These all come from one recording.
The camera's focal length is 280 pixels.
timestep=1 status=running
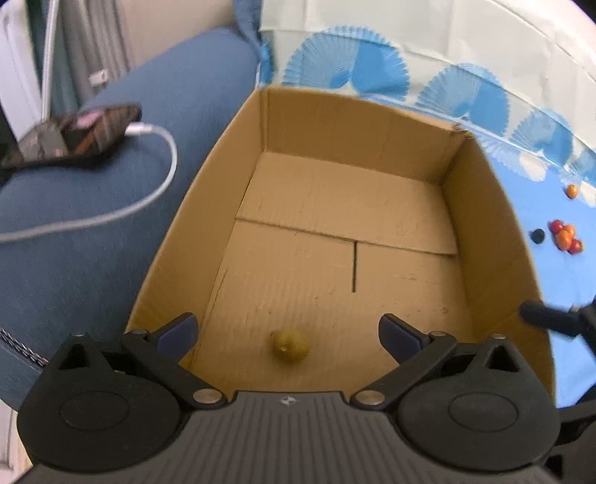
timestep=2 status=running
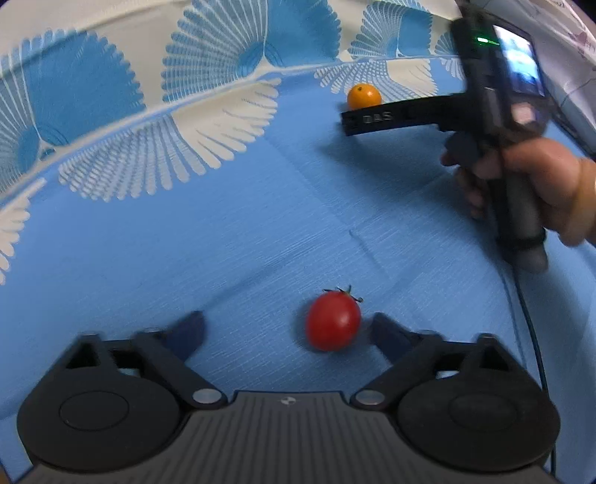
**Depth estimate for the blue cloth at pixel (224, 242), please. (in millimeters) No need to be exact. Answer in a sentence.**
The depth is 179 mm.

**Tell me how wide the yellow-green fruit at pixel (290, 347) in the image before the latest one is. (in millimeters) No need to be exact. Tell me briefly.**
About 32 mm across.

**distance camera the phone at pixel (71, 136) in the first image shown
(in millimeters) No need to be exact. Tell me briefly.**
Approximately 168 mm.

